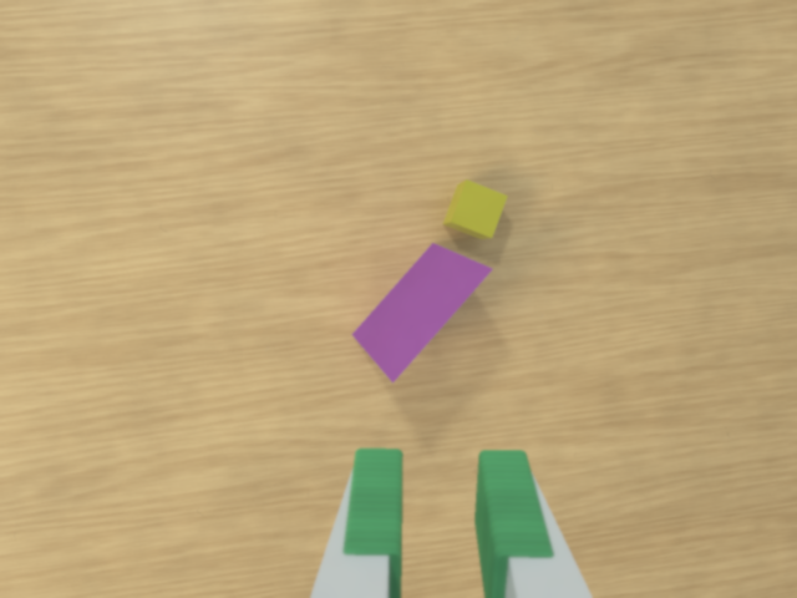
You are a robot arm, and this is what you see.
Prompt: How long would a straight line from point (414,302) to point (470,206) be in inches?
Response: 3

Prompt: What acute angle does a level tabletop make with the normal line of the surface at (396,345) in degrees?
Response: 16

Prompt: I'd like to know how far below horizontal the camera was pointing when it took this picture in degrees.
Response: 83

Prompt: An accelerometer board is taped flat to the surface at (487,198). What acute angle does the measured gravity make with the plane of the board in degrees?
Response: 90

